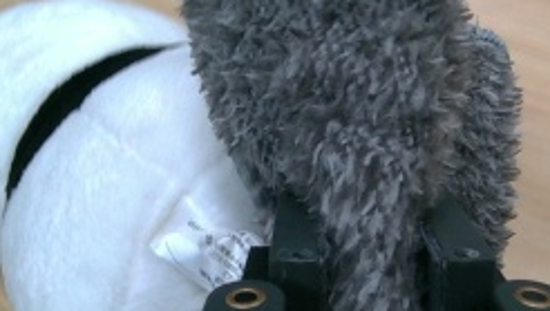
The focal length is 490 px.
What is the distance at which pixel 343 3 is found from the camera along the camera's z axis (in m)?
0.084

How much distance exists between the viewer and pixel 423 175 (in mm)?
82

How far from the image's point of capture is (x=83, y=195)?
14.7 centimetres

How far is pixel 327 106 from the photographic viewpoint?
8.6 cm

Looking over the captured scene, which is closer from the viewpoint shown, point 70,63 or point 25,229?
point 25,229

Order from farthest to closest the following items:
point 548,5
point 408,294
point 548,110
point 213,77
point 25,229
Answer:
1. point 548,5
2. point 548,110
3. point 25,229
4. point 213,77
5. point 408,294

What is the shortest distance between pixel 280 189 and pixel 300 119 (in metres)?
0.014

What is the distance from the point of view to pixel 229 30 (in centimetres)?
9.3

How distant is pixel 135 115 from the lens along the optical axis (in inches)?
6.05

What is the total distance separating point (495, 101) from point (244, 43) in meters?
0.062

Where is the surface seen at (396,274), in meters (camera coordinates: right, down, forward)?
(0.020, 0.019, 0.075)

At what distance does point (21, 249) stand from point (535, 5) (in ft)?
1.044

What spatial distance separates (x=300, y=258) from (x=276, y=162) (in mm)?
24

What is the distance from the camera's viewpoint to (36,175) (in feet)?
0.524

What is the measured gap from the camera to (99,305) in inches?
5.13

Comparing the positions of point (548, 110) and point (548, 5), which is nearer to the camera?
point (548, 110)

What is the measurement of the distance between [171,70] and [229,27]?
7.6 centimetres

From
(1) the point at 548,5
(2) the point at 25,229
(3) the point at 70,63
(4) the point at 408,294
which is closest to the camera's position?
(4) the point at 408,294

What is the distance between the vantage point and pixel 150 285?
11.2 cm

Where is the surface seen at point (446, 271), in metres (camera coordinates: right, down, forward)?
(0.026, 0.018, 0.070)

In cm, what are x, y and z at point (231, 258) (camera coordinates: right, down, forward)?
(-0.9, 2.1, 9.8)

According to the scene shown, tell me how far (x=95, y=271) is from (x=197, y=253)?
4.6 cm
